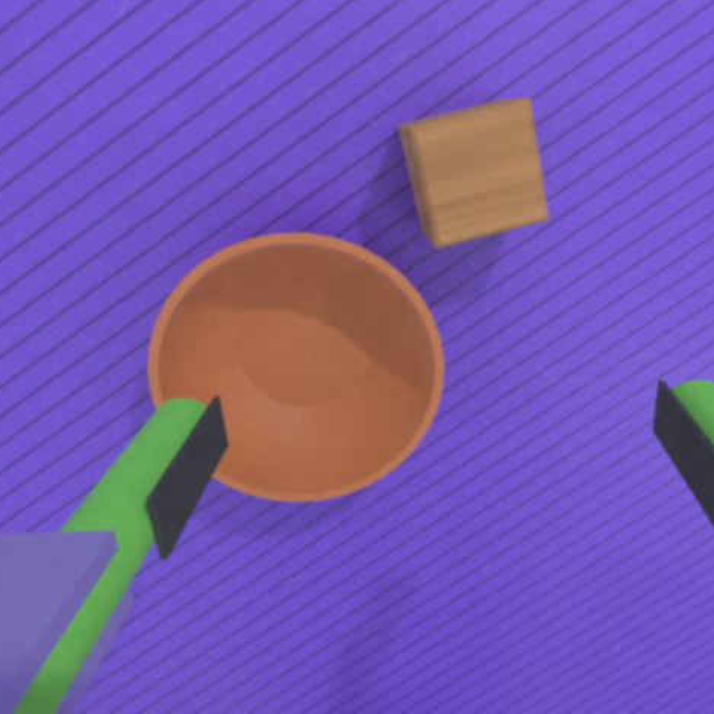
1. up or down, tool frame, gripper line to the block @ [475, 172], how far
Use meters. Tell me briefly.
About 0.036 meters up.
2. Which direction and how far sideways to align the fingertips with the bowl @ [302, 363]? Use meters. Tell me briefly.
About 0.047 meters to the left, I think.
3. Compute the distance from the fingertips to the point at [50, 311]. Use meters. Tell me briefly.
roughly 0.160 meters
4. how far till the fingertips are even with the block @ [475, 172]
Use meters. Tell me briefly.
Something like 0.078 meters.
